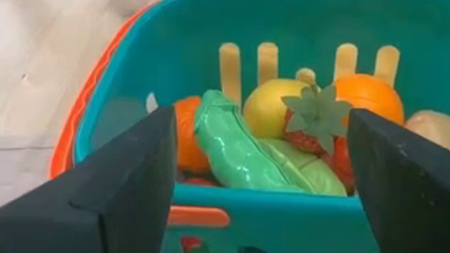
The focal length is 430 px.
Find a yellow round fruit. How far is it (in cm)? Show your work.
Location: (265, 108)
Edges: (250, 95), (285, 112)
Apparent span = √((285 − 250)² + (112 − 95)²) = 39 px
Actual span ≈ 2.5 cm
Depth = focal length × actual span / apparent span = 430 × 2.5 / 39 = 27.6 cm
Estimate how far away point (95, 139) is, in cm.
19.0
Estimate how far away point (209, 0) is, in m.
0.272
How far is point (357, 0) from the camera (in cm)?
26.4
